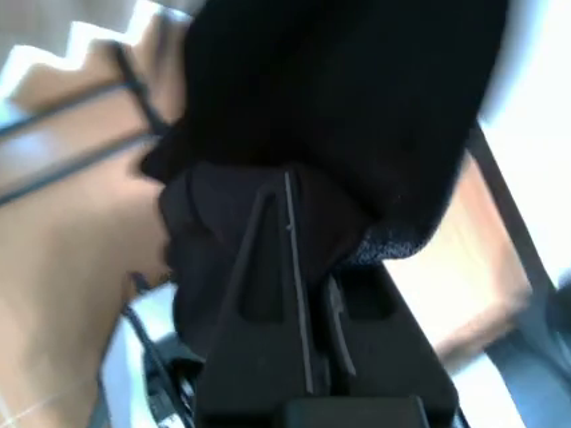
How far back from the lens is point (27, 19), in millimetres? About 914 mm
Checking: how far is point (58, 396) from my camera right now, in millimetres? About 1054 mm
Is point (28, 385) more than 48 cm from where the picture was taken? Yes
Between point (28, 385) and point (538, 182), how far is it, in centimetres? About 156.2 cm
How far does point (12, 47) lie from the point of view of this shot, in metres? About 1.031 m
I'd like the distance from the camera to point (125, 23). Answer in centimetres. About 109.9 cm
